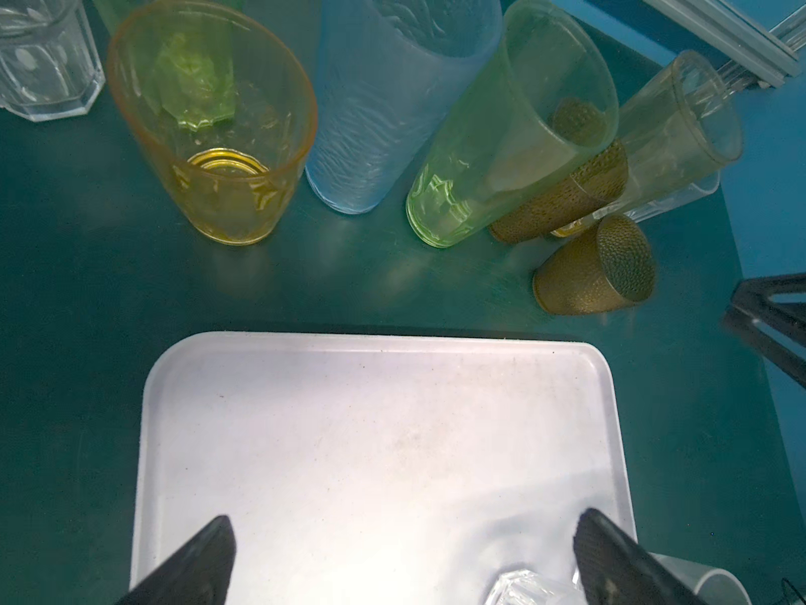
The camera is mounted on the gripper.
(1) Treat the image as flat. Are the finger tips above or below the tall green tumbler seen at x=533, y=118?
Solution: below
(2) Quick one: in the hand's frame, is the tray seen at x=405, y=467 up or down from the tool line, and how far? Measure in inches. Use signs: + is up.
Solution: -4.0
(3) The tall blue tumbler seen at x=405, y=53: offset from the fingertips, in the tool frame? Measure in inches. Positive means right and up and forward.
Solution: 0.1, 4.8, 4.4
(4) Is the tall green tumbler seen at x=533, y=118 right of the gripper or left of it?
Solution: right
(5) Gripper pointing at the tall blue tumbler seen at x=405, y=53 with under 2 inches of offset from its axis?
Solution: no
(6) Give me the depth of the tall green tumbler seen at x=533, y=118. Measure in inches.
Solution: 6.3
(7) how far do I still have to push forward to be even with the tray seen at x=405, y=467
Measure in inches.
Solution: 4.6
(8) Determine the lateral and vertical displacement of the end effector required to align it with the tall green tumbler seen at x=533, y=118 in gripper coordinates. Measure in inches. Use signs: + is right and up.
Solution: 2.5, 4.0
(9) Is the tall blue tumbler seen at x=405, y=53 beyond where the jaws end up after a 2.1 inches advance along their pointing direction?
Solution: yes
